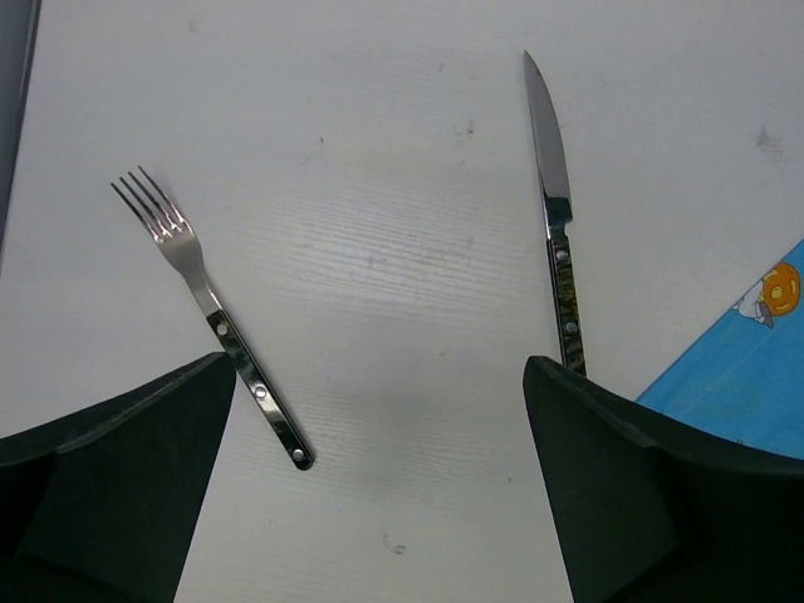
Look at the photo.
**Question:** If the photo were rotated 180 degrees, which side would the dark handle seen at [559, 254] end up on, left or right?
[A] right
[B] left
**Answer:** B

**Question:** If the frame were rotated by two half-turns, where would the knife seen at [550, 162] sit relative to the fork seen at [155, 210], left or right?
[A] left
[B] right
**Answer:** B

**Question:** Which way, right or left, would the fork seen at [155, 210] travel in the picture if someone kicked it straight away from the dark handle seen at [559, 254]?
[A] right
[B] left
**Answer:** B

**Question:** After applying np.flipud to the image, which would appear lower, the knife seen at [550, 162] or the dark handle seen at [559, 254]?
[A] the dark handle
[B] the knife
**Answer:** B

